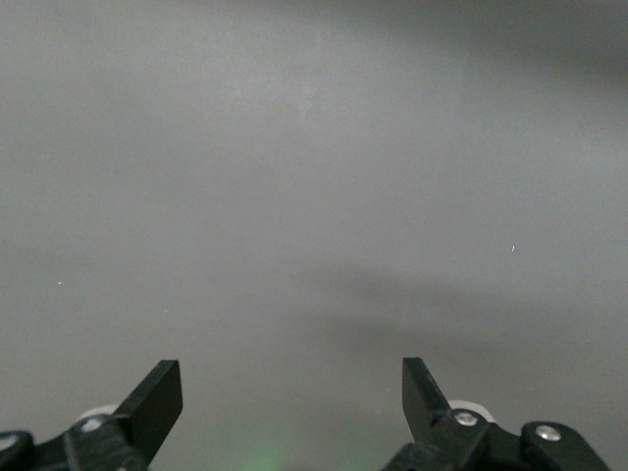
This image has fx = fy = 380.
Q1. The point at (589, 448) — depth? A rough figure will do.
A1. Approximately 90 millimetres.

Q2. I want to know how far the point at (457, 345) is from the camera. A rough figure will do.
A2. It's about 597 millimetres away.

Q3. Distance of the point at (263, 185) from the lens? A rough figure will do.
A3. Depth: 573 millimetres.

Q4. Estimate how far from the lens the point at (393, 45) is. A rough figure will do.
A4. About 522 millimetres from the camera.

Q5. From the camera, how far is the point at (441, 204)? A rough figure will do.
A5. That's 558 millimetres.

